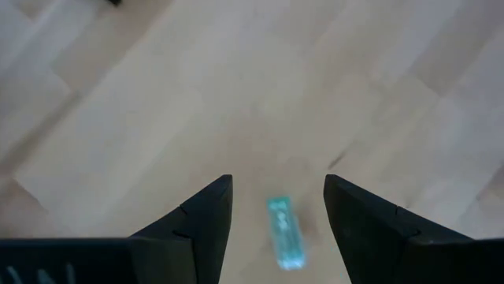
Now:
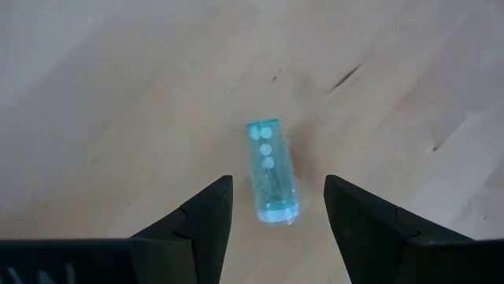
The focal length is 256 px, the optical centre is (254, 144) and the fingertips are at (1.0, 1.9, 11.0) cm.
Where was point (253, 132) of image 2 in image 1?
[273, 204]
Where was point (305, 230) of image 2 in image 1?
[311, 273]
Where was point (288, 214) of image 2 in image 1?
[298, 261]
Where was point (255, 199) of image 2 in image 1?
[275, 252]
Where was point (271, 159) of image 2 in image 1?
[285, 222]
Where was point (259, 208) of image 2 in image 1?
[278, 259]
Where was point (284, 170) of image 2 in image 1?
[293, 232]
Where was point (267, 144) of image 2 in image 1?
[282, 213]
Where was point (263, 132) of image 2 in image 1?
[279, 204]
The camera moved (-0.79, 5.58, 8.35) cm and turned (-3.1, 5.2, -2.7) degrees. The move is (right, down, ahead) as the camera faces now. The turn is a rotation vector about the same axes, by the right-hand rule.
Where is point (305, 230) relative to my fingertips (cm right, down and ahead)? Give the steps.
In image 1: (311, 273)
Lens distortion: small
Corrected for the turn = (311, 273) rotated by (3.1, -5.2, 2.7) degrees = (280, 256)
Disparity in y = 256 − 230 = 26 px
Pixels from centre = 256 − 144 = 112 px
Depth = (focal length × move down − pixels from centre × move ahead) / disparity = (256 × 5.58 − 112 × 8.35) / 26 = (1428.48 − 935.2) / 26 = 493.28 / 26 = 19.0 cm
Right of the camera = (x − centre x) × depth / focal length = (305 − 254) × 19.0 / 256 = 3.8 cm
Down from the camera = (y − centre y) × depth / focal length = (230 − 144) × 19.0 / 256 = 6.4 cm
From the fingertips = (right, down, depth) − fingertips = (3.8, 6.4, 19.0) − (1.0, 1.9, 11.0) = (2.8, 4.5, 8.0) cm
Would the fingertips close on that exact spot? no
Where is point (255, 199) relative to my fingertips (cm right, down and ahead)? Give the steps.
In image 1: (275, 252)
Lens distortion: small
Corrected for the turn = (275, 252) rotated by (3.1, -5.2, 2.7) degrees = (247, 236)
Disparity in y = 236 − 199 = 37 px
Pixels from centre = 236 − 144 = 92 px
Depth = (focal length × move down − pixels from centre × move ahead) / disparity = (256 × 5.58 − 92 × 8.35) / 37 = (1428.48 − 768.2) / 37 = 660.28 / 37 = 17.8 cm
Right of the camera = (x − centre x) × depth / focal length = (255 − 254) × 17.8 / 256 = 0.1 cm
Down from the camera = (y − centre y) × depth / focal length = (199 − 144) × 17.8 / 256 = 3.8 cm
From the fingertips = (right, down, depth) − fingertips = (0.1, 3.8, 17.8) − (1.0, 1.9, 11.0) = (-0.9, 1.9, 6.8) cm
Would the fingertips close on that exact spot? no
